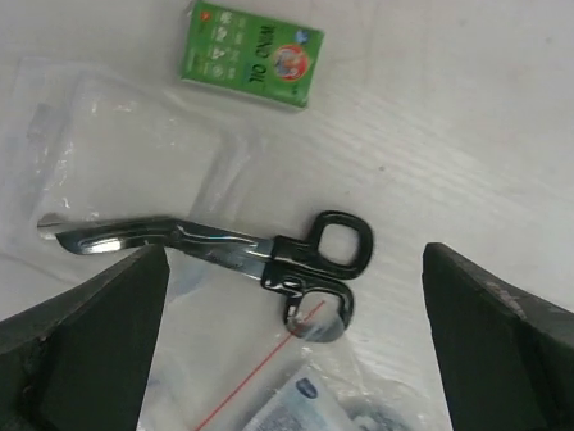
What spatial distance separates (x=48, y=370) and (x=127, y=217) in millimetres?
154

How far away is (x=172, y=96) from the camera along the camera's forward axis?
0.226 meters

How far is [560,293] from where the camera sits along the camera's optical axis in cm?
25.4

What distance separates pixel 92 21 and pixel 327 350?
0.186 metres

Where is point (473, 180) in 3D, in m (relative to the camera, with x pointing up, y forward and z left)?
(0.017, 0.244, -0.092)

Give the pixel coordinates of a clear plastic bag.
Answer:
(100, 178)

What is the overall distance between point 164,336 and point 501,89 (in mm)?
201

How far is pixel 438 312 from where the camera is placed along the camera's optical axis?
0.131 m

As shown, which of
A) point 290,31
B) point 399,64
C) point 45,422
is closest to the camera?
point 45,422

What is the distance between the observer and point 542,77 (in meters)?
0.243

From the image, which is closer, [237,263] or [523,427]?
[523,427]

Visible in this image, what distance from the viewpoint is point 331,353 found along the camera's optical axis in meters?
0.244

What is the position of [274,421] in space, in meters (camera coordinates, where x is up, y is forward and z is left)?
(-0.096, 0.240, 0.006)

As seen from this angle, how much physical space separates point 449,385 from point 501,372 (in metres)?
0.034

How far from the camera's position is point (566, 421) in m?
0.070

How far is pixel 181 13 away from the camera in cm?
22.3

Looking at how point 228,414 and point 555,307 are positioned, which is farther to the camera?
point 228,414

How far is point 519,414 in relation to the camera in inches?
3.35

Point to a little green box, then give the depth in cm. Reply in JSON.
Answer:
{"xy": [251, 69], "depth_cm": 21.0}
